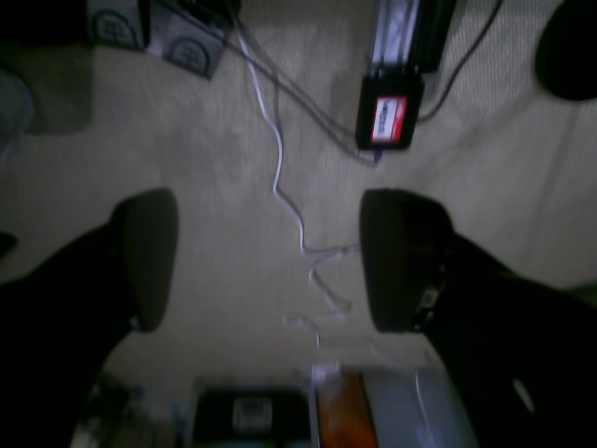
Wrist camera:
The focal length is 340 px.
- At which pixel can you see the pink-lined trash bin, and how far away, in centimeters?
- I can't see the pink-lined trash bin here.
